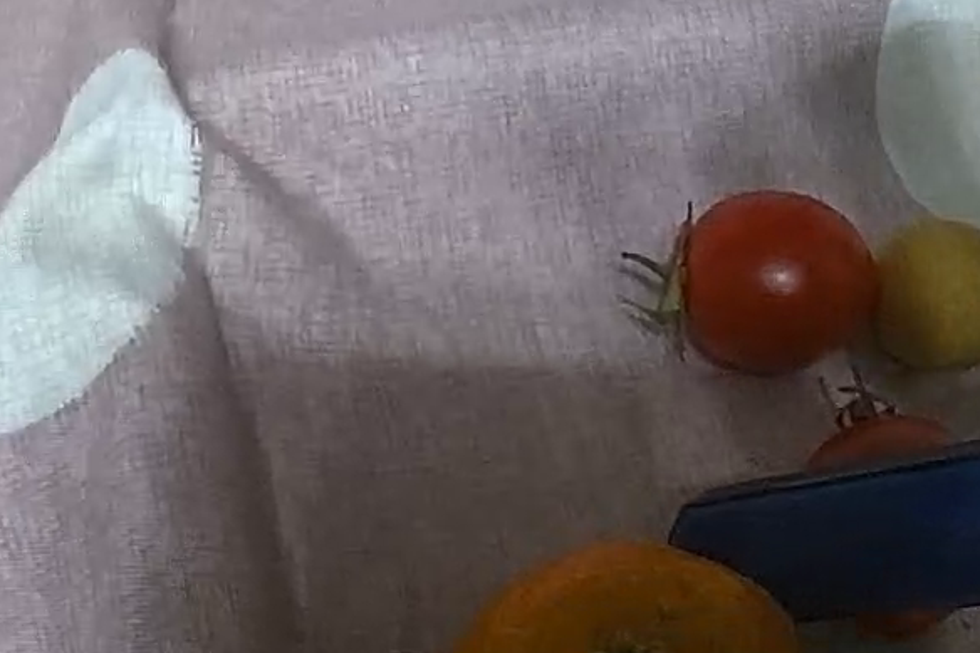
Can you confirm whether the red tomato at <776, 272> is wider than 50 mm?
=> nope
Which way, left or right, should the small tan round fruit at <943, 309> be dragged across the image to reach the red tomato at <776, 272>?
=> left
